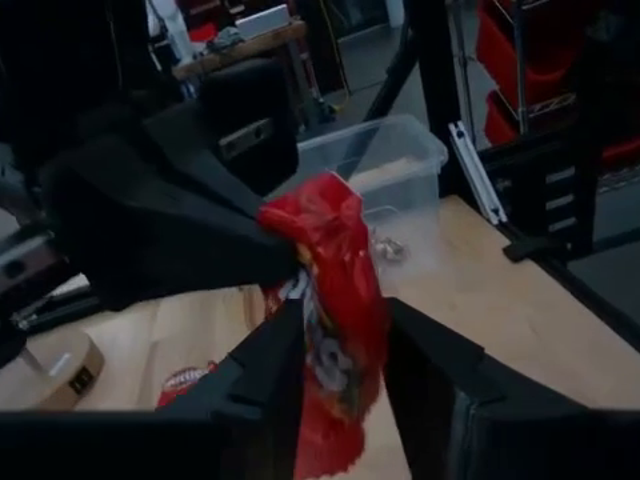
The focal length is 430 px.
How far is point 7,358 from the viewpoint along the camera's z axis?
14.3 cm

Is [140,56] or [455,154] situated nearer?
[140,56]

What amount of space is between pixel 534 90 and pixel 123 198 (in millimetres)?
1580

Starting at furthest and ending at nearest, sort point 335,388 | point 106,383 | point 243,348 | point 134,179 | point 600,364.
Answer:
point 106,383, point 600,364, point 134,179, point 335,388, point 243,348

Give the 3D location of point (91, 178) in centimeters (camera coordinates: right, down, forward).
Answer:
(-7.3, -2.0, 13.3)

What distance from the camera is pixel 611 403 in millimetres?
338

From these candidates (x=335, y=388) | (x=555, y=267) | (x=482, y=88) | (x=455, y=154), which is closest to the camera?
(x=335, y=388)

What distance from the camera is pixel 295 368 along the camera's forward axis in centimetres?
8.7

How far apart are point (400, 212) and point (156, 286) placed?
0.37m

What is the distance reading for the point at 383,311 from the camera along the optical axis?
0.11 metres

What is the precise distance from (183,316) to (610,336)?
0.49 meters

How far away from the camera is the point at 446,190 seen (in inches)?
26.27

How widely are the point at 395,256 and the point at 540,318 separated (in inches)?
6.57

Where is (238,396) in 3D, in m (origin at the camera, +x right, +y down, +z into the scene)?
(-0.012, 0.022, 0.060)

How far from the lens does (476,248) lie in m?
0.54

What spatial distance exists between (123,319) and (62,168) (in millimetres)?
561

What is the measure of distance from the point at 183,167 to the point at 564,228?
712 millimetres

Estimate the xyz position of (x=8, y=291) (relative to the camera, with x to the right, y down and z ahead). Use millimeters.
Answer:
(-107, 18, 141)

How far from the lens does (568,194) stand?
68.3 cm

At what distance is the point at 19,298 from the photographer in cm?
14.5

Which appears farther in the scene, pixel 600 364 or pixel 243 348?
pixel 600 364

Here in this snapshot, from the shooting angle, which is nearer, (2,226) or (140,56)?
(140,56)

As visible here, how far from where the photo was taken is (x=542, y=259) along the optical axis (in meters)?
0.49
